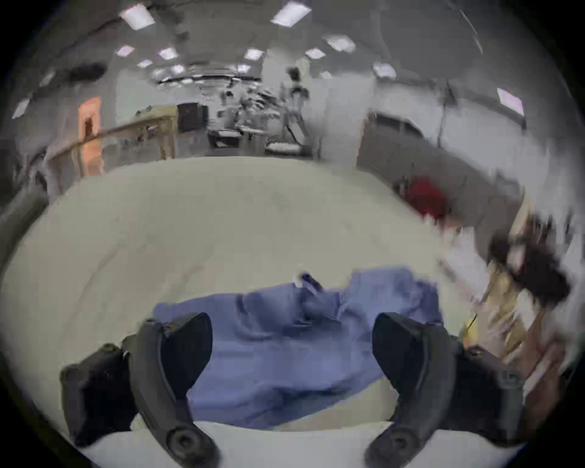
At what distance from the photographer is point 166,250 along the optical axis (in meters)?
0.273

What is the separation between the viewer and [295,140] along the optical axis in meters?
2.394

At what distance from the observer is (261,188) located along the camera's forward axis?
0.590 meters

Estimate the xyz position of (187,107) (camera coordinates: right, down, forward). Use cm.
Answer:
(-427.8, -515.0, 490.7)

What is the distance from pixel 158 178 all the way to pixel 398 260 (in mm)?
891

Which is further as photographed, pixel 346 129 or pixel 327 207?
pixel 346 129

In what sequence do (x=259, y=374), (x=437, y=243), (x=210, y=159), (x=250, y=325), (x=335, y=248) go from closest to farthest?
(x=259, y=374), (x=250, y=325), (x=335, y=248), (x=437, y=243), (x=210, y=159)

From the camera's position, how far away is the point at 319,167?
41.34 inches

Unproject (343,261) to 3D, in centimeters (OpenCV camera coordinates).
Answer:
(10.9, 5.7, 35.5)

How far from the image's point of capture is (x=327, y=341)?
190 mm

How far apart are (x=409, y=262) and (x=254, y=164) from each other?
0.813 m

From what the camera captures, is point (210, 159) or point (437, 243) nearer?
point (437, 243)

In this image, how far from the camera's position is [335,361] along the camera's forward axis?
0.552 feet

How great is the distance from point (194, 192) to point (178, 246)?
266 millimetres

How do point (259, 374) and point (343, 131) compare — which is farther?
point (343, 131)

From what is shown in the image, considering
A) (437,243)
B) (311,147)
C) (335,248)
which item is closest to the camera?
(335,248)

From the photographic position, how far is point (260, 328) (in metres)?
0.191

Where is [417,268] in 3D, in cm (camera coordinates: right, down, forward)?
(33.8, 9.2, 38.7)

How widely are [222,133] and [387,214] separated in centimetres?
352.2

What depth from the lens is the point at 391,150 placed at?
2.961 ft

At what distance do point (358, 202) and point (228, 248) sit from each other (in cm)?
54.5

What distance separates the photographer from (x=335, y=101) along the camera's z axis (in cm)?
254.7

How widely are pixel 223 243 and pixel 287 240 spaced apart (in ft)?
0.446
